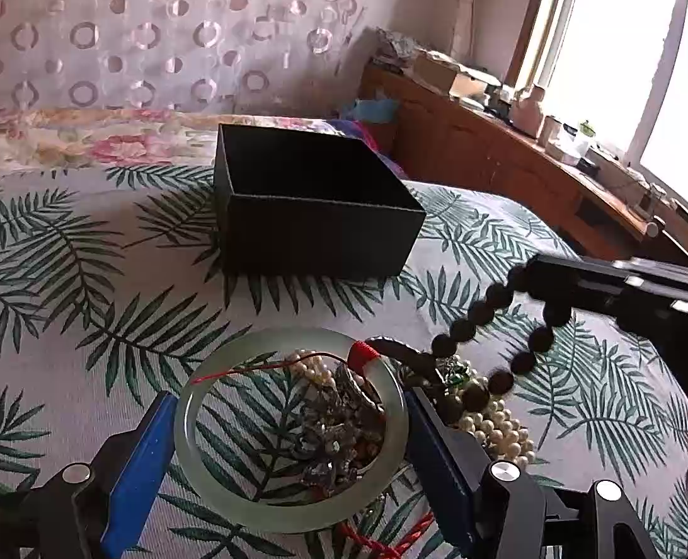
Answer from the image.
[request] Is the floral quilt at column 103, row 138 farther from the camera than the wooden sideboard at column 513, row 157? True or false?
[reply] False.
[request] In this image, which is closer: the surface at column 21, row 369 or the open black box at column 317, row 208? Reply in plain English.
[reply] The surface at column 21, row 369 and the open black box at column 317, row 208 differ in depth, and the closer of them is the surface at column 21, row 369.
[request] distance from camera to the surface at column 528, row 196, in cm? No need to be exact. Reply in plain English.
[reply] From where the picture was taken, the surface at column 528, row 196 is about 138 cm away.
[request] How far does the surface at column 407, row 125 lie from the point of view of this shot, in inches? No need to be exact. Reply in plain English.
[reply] The estimated depth of the surface at column 407, row 125 from the camera is 75 in.
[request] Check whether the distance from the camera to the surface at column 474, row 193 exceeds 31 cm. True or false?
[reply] True.
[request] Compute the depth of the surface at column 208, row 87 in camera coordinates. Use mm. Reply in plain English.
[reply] Relative to the camera, the surface at column 208, row 87 sits at a depth of 1810 mm.
